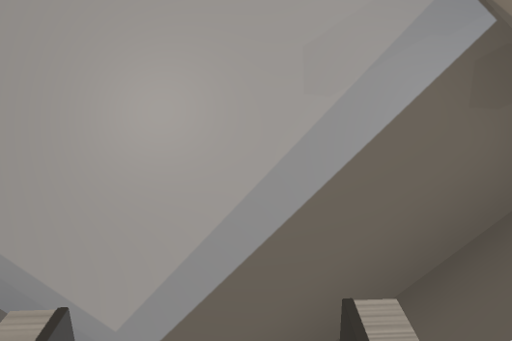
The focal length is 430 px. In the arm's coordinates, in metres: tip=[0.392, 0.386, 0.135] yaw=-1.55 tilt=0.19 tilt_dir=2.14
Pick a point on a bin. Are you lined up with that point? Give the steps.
Bin: at (266, 158)
Going straight down, the gripper lands at: (270, 151)
Gap right in the image: about -0.002 m
Gap up in the image: about -0.004 m
Image right, in the arm's axes = (cos(yaw), sin(yaw)) = (cos(-1.55), sin(-1.55)) = (0.021, -1.000)
Image up, in the arm's axes = (-sin(yaw), cos(yaw)) = (1.000, 0.021)
Move = gap right * image right + gap up * image up = -0.002 * (0.021, -1.000) + (-0.004) * (1.000, 0.021) = (-0.004, 0.002) m
Goal = tip + move = (0.392, 0.386) + (-0.004, 0.002) = (0.388, 0.388) m
Length of the move = sqrt((-0.004)^2 + 0.002^2) = 0.004 m
Lined up (within 0.02 m)? 0.004 < 0.02, so yes
